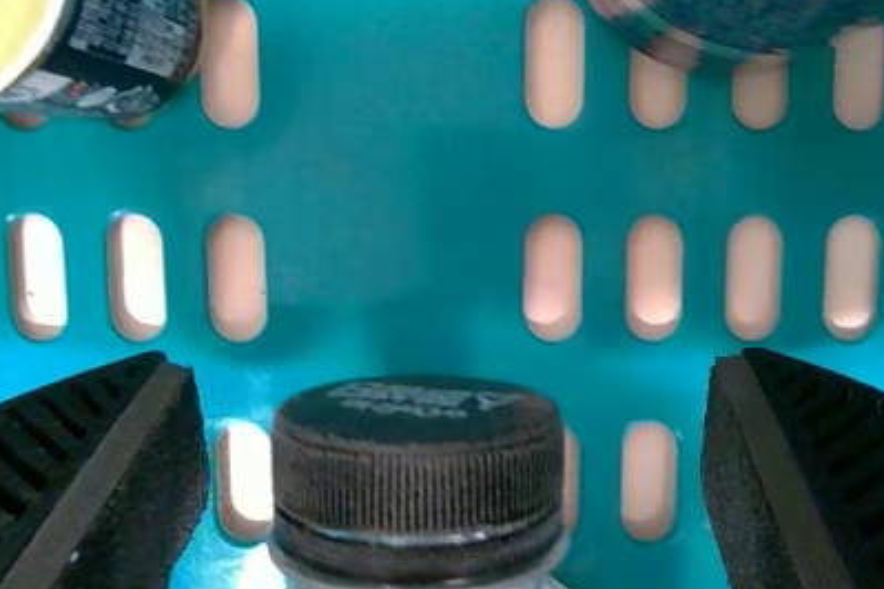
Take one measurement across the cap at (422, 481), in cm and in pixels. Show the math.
Actual span ≈ 3.7 cm
Endpoints: (273, 481), (559, 481)
Span in the image = 559 - 273 = 286 px
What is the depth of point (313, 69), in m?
0.151
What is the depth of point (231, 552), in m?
0.162
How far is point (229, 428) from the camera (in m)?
0.159
